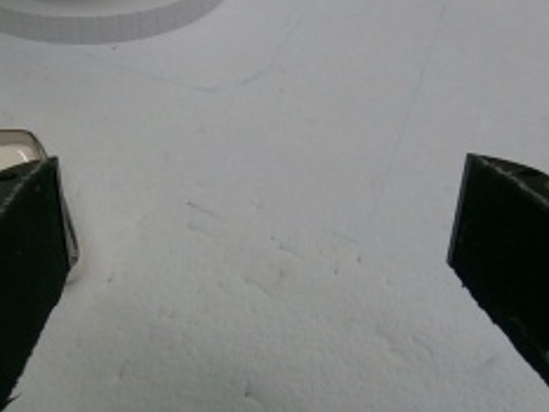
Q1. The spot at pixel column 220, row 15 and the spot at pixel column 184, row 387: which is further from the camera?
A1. spot at pixel column 220, row 15

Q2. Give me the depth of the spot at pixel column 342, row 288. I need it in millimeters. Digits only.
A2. 176

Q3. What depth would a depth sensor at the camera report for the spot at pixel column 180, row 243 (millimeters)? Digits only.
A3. 179

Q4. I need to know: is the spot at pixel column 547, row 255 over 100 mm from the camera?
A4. no

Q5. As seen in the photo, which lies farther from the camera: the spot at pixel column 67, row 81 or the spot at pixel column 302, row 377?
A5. spot at pixel column 67, row 81

